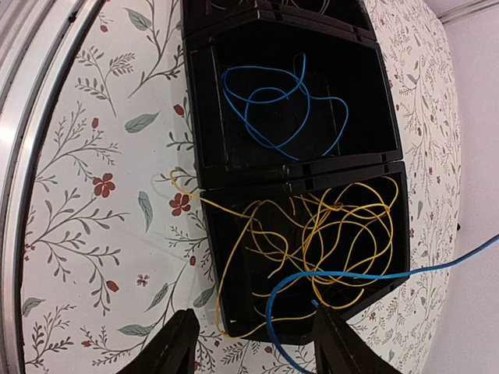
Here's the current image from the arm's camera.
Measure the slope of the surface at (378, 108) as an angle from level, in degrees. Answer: 85
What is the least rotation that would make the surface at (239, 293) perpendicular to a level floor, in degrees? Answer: 46
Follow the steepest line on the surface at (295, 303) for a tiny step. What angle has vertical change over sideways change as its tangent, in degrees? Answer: 89
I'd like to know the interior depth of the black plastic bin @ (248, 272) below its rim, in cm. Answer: 8
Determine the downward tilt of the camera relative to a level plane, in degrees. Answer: 64
